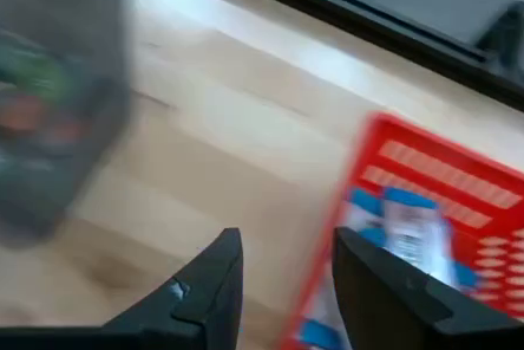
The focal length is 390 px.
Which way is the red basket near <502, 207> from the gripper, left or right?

right

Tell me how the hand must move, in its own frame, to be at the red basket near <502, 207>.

right 12.8 cm, then down 3.5 cm, then forward 10.4 cm

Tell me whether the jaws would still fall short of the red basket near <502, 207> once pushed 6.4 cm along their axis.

yes

